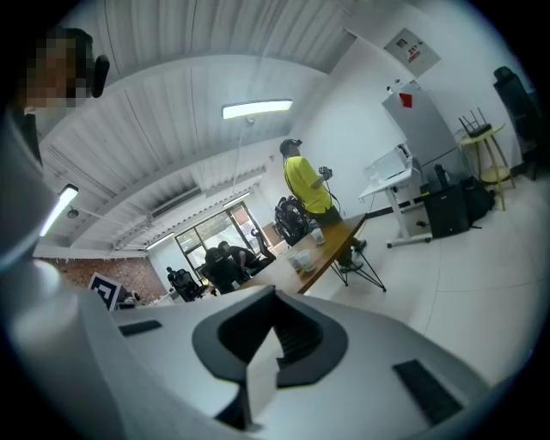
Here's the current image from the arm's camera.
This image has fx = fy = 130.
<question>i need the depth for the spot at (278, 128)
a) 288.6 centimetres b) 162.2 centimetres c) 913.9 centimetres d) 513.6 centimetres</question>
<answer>a)</answer>
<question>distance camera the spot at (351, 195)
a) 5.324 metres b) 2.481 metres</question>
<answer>b)</answer>
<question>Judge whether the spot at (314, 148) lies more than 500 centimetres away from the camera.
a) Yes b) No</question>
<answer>b)</answer>
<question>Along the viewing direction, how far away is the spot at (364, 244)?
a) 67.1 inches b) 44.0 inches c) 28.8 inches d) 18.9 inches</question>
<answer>a)</answer>
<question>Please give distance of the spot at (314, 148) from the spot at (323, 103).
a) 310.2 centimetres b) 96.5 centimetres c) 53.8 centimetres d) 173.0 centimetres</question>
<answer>b)</answer>
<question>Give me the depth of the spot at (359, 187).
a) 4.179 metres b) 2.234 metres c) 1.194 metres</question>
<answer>b)</answer>
